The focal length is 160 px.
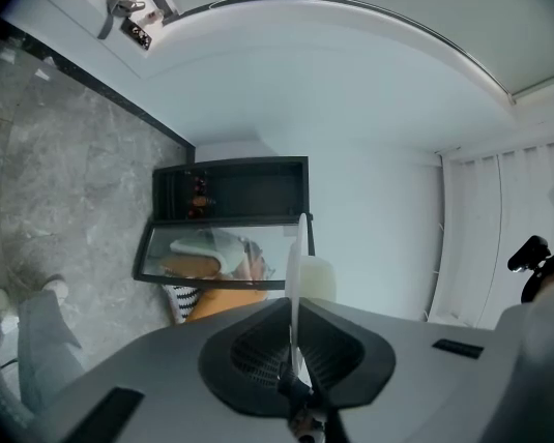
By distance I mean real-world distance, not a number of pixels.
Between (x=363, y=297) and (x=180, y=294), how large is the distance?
1.57m

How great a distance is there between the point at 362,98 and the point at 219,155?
116.4 cm

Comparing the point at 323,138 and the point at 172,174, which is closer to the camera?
the point at 172,174

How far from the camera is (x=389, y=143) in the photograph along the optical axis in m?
1.11

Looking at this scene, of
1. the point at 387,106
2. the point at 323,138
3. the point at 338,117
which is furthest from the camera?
the point at 323,138

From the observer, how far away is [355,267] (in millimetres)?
1319

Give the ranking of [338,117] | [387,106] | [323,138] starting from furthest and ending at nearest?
1. [323,138]
2. [338,117]
3. [387,106]

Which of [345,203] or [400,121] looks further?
[345,203]

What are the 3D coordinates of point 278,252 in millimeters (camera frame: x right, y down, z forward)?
(4, 163, 823)

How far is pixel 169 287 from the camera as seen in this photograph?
754 mm

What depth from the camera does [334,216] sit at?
1289 mm

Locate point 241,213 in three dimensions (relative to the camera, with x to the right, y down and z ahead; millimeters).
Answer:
(-272, -60, 1200)

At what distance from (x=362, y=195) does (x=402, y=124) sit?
26.00 inches

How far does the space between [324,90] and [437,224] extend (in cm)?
178.8

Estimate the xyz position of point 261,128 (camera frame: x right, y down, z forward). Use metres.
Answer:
(-0.126, -0.682, 1.060)

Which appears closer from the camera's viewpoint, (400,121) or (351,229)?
(400,121)

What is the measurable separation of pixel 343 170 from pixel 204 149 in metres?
1.24

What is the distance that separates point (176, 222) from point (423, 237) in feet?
7.14

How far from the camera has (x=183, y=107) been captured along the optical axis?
725 millimetres

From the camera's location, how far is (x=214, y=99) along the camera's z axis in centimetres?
70.8

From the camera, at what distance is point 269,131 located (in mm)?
1107

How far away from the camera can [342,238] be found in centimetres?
130.3

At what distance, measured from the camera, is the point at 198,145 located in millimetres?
1257
